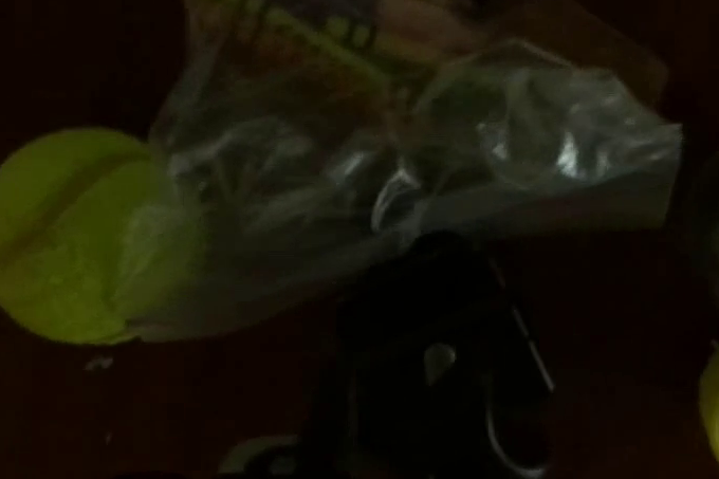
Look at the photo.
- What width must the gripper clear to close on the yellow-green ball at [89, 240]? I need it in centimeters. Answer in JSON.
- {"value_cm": 6}
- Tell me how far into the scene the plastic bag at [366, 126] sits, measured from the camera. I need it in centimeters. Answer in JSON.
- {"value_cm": 20}
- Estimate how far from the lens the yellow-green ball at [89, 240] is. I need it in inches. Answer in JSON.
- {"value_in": 8}
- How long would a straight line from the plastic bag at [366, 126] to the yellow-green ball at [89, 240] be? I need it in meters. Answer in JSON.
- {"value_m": 0.08}
